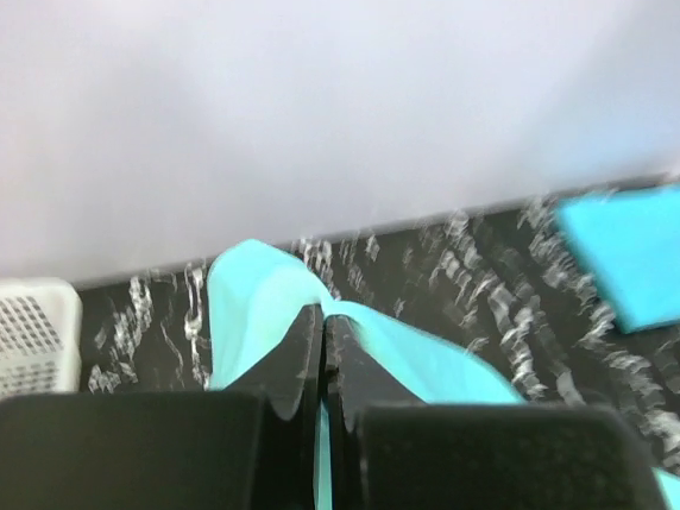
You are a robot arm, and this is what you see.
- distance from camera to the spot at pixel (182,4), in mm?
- The spot at pixel (182,4) sits about 368 millimeters away.
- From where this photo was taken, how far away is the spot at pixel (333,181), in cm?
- Its depth is about 57.8 centimeters.
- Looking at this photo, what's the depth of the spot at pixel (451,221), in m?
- Close to 0.692 meters.
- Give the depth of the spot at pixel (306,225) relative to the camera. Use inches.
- The camera is 24.9 inches from the spot at pixel (306,225).
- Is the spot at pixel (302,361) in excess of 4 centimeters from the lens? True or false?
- True
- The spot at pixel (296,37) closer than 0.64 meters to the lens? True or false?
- True
